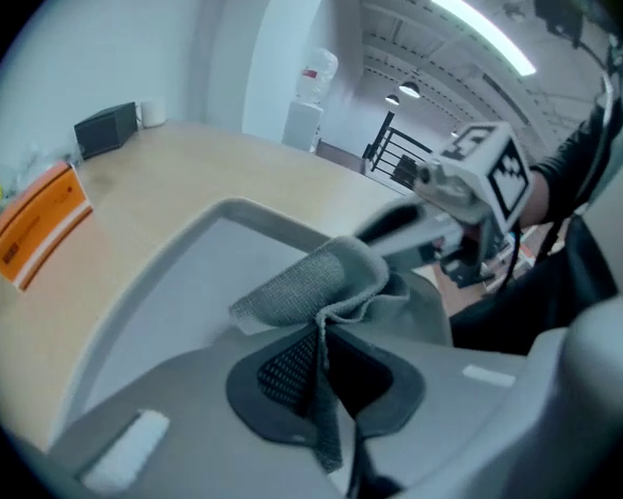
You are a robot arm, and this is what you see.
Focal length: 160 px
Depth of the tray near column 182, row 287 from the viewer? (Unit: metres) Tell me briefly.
Estimated at 0.104 m.
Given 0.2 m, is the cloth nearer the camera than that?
yes
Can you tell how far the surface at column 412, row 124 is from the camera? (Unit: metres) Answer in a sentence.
It's about 3.236 m away.
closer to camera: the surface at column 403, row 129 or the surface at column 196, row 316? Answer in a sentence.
The nearer one is the surface at column 196, row 316.
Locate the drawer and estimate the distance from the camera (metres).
This photo doesn't show any drawer.
